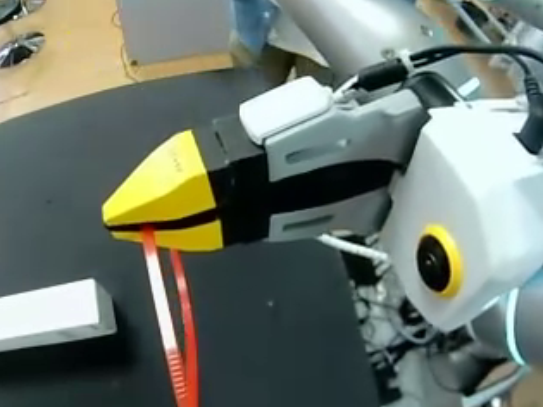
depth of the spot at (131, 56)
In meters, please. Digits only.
1.746

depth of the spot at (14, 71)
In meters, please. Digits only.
1.759

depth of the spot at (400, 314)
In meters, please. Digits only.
1.291

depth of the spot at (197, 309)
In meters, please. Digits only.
0.553

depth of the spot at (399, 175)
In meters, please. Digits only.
0.154

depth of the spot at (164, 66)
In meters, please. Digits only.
1.866

